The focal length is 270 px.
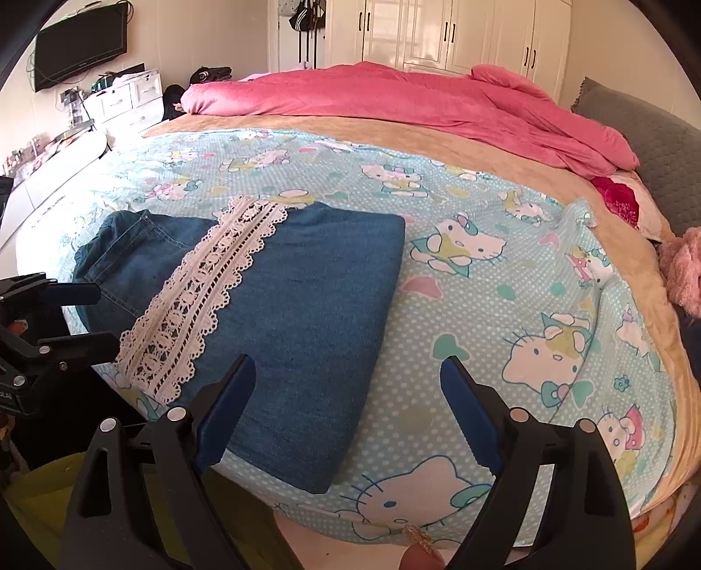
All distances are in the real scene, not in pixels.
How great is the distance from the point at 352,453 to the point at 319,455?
0.080 feet

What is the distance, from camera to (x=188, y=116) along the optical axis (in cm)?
81.8

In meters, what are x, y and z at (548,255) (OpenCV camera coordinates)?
(0.250, -0.042, 0.264)

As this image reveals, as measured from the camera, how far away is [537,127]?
0.664 metres

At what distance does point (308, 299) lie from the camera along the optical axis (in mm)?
190

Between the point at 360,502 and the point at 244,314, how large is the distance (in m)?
0.149

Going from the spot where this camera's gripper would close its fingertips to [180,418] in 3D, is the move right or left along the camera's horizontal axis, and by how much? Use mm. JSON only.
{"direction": "left", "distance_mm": 53}

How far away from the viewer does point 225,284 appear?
18.9 cm

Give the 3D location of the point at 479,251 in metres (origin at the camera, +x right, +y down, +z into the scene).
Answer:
(0.146, -0.041, 0.271)

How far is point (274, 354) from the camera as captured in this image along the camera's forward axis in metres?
0.164

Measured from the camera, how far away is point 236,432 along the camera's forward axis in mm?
131

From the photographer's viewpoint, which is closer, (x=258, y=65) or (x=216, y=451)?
(x=216, y=451)

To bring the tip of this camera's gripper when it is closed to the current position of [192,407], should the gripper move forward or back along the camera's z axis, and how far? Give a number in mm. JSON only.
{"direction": "back", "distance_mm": 57}

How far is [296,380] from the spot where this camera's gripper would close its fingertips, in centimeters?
4.6

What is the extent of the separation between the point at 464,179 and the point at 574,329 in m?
0.301

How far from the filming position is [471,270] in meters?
0.250

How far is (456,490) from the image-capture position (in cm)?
12.3

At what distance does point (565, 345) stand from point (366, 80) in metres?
0.876

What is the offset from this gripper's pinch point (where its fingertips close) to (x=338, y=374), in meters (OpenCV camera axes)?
(-0.006, 0.016, 0.030)

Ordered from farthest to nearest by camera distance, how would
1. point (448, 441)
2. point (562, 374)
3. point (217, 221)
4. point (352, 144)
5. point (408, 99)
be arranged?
point (408, 99)
point (352, 144)
point (217, 221)
point (562, 374)
point (448, 441)

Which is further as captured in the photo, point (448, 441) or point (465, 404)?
point (448, 441)

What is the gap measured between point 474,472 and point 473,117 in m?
0.882

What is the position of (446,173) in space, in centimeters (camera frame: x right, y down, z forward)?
(16.6, -19.4, 40.3)

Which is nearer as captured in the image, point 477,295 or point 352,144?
point 477,295

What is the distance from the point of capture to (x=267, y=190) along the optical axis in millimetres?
336

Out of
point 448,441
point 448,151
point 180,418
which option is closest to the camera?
point 180,418

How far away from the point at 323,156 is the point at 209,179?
198mm
